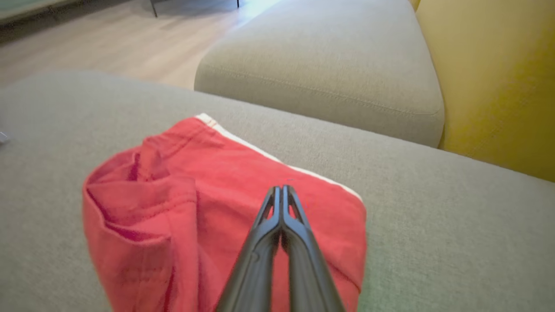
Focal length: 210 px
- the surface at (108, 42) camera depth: 1.560 m
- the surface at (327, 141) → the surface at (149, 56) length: 1.598 m
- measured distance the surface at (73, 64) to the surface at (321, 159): 1.912 m
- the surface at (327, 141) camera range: 0.246 m
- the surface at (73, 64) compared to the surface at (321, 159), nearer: the surface at (321, 159)
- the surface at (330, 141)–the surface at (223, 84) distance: 0.319 m
